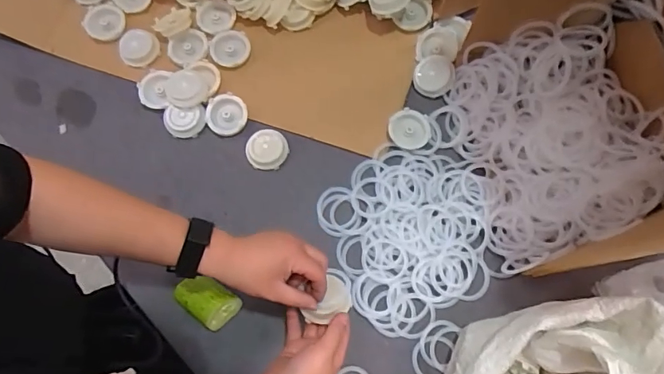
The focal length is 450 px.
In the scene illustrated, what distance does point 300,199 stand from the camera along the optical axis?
0.621 metres

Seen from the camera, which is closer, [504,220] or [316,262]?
[316,262]

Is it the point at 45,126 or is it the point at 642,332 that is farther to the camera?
the point at 45,126

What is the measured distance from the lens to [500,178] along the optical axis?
0.601 m

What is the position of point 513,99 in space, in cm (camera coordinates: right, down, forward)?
(24.0, -11.5, 59.7)

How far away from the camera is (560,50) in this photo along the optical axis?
0.564 m

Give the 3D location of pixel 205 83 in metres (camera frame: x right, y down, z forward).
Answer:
(-0.183, -0.148, 0.649)

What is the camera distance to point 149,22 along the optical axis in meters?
0.700

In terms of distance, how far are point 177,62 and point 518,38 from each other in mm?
477

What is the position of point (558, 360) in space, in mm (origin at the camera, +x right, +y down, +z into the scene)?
(231, 178, 461)

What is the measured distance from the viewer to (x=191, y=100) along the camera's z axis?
2.079 ft

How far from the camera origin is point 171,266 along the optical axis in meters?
0.444

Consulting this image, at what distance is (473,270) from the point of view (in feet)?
1.928

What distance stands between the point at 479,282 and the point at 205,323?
350mm

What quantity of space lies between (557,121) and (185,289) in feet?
1.626

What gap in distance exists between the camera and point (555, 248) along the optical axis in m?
0.546

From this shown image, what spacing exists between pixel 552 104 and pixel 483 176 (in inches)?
4.79

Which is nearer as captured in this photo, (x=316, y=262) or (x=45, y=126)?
(x=316, y=262)

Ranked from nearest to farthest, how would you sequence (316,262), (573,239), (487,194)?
1. (316,262)
2. (573,239)
3. (487,194)

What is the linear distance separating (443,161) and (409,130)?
0.211ft

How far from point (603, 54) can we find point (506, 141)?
0.492 feet

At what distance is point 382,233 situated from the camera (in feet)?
1.924

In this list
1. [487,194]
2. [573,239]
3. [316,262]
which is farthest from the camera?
[487,194]
